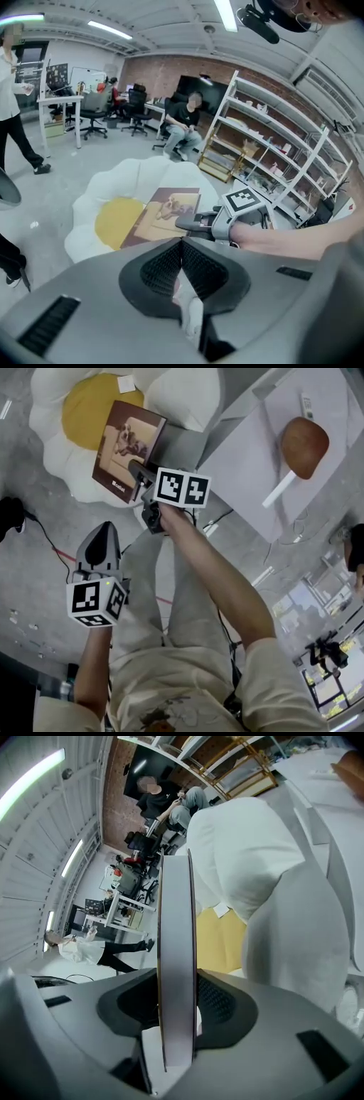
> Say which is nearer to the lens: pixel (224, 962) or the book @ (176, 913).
The book @ (176, 913)
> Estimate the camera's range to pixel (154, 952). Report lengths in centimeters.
154.5 cm
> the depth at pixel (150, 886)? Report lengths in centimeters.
248.0 cm
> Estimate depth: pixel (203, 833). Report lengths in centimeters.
27.2 cm
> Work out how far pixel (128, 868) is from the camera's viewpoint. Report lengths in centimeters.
215.4 cm
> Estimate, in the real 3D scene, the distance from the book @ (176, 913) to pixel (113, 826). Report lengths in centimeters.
498.5 cm
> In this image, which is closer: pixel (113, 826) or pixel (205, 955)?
Pixel (205, 955)
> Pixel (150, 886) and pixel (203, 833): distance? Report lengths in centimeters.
240.2 cm
